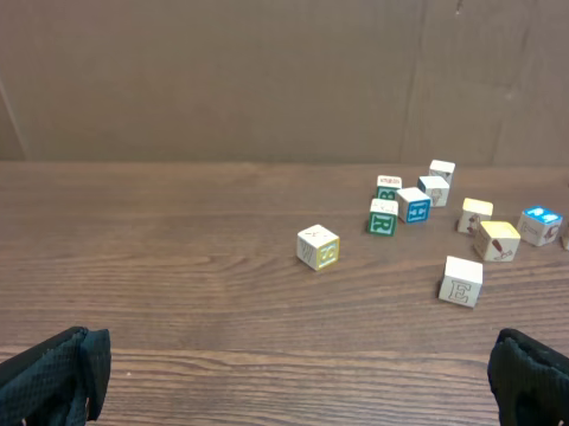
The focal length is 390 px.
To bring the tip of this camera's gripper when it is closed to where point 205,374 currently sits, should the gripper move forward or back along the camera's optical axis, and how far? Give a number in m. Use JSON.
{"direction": "forward", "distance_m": 0.186}

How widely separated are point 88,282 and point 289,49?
410 mm

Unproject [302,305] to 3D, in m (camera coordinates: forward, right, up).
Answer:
(0.344, 0.016, -0.083)

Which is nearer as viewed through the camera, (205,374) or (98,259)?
(205,374)

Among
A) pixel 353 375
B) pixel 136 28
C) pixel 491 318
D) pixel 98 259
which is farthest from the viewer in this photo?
pixel 136 28

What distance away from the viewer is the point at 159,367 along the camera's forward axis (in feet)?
0.940

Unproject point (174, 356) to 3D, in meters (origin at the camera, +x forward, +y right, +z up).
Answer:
(0.295, -0.084, -0.111)

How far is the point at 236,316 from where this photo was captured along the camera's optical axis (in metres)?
0.332

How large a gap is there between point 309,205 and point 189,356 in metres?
0.263

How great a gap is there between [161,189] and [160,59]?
20.7cm

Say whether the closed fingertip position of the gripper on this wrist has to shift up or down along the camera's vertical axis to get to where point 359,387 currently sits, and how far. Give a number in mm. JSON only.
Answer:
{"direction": "down", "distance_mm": 91}

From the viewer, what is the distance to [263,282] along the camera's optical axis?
1.218ft

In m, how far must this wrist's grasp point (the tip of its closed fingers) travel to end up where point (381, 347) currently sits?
0.233

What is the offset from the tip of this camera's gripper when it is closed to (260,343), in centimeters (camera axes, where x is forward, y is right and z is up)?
(21.1, -1.8, -7.0)

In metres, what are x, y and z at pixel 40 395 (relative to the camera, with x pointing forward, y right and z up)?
(0.074, -0.047, -0.036)

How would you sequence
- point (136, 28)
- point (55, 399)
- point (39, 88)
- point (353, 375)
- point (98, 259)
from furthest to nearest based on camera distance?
point (39, 88), point (136, 28), point (98, 259), point (353, 375), point (55, 399)

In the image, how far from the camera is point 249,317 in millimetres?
331

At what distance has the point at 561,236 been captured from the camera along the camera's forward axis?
0.436 metres

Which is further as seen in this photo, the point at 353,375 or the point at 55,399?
the point at 353,375

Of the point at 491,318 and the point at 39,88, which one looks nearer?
the point at 491,318

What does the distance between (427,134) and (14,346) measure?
1.900ft

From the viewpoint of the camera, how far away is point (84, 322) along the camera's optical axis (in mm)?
326

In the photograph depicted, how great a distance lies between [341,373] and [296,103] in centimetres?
42.8

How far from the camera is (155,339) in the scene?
1.017 feet

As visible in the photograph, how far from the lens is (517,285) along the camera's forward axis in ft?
1.197

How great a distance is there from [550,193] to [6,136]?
0.890 m

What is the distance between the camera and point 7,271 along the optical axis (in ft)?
1.265
